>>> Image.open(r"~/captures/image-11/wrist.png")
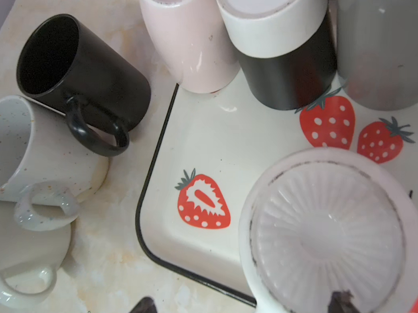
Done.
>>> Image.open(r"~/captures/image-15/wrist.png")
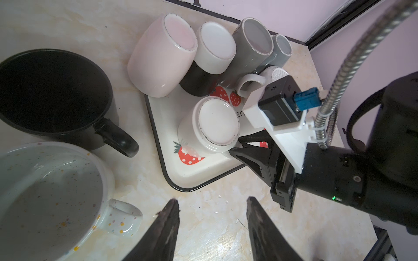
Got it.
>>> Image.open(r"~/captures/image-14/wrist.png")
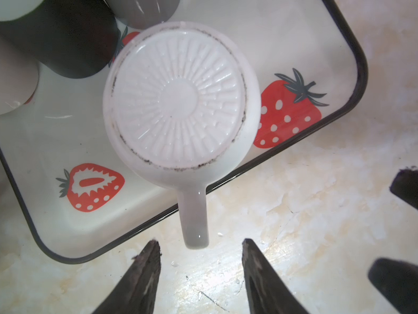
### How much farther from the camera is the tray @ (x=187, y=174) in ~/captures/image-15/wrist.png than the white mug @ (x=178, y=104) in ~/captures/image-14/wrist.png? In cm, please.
16.2 cm

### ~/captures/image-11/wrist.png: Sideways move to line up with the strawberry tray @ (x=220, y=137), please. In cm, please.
1.7 cm to the left

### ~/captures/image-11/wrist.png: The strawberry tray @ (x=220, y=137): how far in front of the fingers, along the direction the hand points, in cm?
18.7 cm

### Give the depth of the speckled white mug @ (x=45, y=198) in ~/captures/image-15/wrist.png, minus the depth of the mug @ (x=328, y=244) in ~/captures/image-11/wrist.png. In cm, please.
3.8 cm

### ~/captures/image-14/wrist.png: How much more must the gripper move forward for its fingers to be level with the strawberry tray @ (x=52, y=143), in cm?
11.0 cm

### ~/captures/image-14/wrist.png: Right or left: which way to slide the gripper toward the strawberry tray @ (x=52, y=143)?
left

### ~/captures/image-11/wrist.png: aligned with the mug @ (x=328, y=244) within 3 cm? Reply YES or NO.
NO

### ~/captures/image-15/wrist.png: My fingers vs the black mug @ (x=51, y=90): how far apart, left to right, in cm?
17.8 cm to the left

